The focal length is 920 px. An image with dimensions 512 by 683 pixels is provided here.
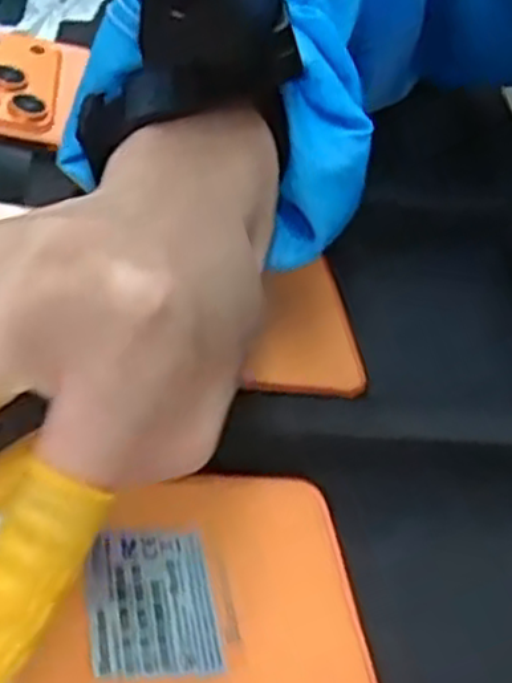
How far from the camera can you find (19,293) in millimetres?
183

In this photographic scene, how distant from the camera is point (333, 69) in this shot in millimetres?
289

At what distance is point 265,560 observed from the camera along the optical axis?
0.903ft

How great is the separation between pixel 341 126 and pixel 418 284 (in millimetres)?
117

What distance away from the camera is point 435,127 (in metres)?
0.456

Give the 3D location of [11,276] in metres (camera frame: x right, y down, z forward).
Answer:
(-0.051, -0.013, 0.187)

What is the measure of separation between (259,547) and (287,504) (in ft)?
0.058

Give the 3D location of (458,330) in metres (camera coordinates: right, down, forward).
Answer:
(0.078, -0.005, 0.368)

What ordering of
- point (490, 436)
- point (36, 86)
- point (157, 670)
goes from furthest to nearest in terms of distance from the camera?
point (36, 86) → point (490, 436) → point (157, 670)

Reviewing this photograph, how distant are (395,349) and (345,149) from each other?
106 millimetres

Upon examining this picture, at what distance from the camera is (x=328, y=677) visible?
0.260 metres

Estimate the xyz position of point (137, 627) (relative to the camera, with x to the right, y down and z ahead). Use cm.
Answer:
(-3.1, 7.4, 24.9)

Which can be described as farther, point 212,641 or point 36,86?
point 36,86

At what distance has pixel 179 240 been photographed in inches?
8.32

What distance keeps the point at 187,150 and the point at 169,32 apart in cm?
3.5

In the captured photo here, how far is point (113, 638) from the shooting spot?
24.4 cm

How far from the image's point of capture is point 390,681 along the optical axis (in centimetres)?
27.0

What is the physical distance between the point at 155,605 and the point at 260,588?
3.2cm

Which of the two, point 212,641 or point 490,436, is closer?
point 212,641

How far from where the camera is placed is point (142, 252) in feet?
0.640

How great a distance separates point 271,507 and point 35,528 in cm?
11.5

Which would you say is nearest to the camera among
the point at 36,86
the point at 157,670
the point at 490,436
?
the point at 157,670
